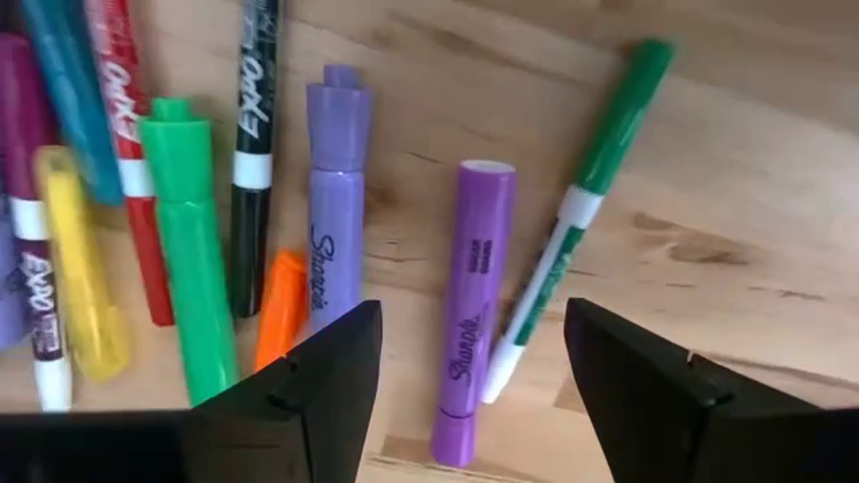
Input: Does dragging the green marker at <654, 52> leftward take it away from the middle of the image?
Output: no
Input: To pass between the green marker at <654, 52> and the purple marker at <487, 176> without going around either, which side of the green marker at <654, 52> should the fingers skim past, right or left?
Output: left
